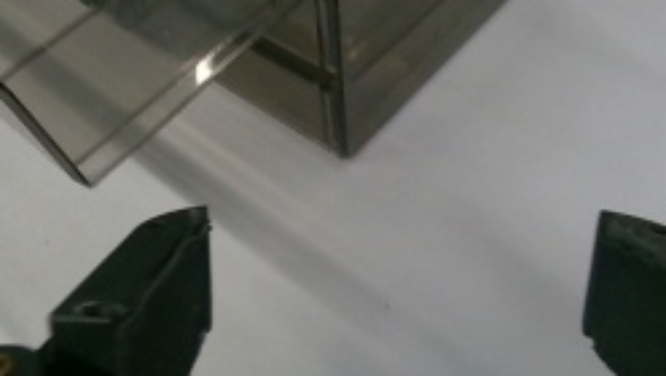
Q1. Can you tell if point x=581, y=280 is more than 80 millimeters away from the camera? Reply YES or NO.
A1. YES

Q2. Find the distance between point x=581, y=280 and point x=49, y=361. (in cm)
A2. Roughly 15.5 centimeters

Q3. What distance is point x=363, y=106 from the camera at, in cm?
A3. Roughly 19.3 centimeters

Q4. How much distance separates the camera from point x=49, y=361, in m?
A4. Roughly 0.065 meters

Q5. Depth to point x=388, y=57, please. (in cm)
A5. Roughly 19.0 centimeters

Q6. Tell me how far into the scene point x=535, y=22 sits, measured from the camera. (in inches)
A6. Roughly 9.5 inches

